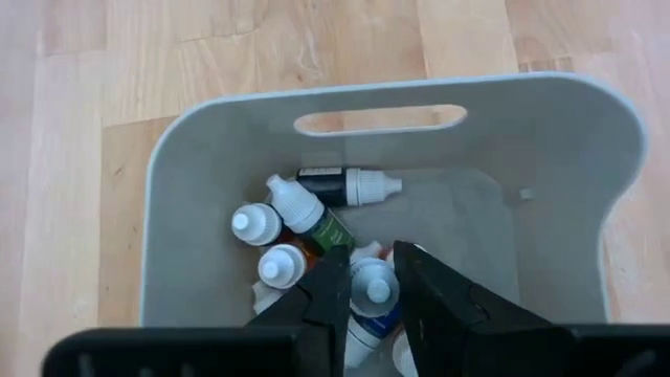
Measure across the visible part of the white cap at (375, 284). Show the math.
Physical size ≈ 1.7 cm
Edges: (375, 258), (375, 317)
Size in pixels = 317 - 258 = 59 px
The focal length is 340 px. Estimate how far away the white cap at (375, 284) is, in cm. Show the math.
Depth = focal length × physical size / size in pixels = 340 × 1.7 / 59 = 9.8 cm
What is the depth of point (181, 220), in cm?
11.5
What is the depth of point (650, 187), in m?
0.163
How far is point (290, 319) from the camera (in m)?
0.060
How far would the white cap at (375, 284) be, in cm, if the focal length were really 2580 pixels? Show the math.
Depth = focal length × physical size / size in pixels = 2580 × 1.7 / 59 = 74.3 cm
